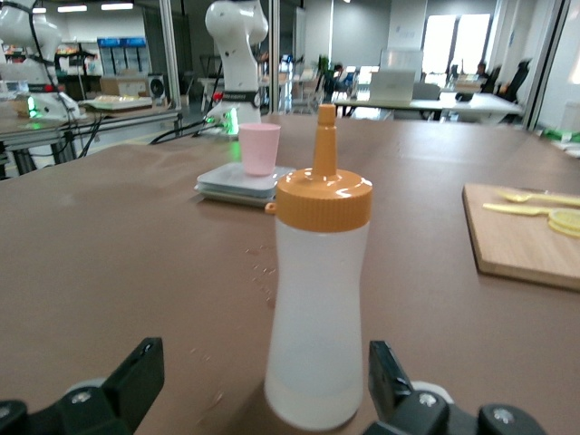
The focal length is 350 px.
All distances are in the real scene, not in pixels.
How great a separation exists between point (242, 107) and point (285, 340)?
104.3 cm

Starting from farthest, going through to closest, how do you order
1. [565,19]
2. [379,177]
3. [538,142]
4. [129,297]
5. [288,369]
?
[565,19] > [538,142] > [379,177] > [129,297] > [288,369]

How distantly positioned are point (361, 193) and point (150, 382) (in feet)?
0.413

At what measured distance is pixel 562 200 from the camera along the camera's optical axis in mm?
577

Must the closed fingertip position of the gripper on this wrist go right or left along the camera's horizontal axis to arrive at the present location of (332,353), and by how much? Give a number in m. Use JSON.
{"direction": "right", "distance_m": 0.035}

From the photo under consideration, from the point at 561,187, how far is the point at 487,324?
1.898ft

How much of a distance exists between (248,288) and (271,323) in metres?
0.062

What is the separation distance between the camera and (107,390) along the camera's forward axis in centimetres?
11.3

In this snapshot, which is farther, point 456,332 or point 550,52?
point 550,52

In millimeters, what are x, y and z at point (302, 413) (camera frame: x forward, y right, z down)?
(228, 6, 127)

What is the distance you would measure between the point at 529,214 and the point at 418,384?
1.311 feet

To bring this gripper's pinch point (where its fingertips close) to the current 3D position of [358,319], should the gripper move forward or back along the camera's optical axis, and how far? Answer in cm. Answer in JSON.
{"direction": "forward", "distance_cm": 6.3}

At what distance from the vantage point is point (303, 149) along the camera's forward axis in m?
1.032

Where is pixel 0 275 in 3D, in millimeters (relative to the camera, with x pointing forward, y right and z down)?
(393, -330, 63)

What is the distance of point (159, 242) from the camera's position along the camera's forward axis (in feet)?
1.547

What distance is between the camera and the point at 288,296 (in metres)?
0.207

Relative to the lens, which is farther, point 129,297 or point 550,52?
point 550,52

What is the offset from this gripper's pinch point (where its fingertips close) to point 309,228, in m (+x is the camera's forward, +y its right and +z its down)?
(0.015, 0.019, -0.055)

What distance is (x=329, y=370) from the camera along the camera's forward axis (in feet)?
0.721

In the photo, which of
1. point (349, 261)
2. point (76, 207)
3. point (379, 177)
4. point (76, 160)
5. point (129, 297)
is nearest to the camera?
point (349, 261)

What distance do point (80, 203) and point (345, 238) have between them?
575mm

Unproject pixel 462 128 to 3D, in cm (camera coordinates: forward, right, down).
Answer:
(147.3, 72.0, -38.4)

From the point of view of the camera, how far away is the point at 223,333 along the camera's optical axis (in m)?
0.313

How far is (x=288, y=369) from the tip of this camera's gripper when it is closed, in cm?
6.9

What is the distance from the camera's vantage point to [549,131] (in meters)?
1.326

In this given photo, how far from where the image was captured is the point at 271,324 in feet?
1.066

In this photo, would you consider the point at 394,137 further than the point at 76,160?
Yes
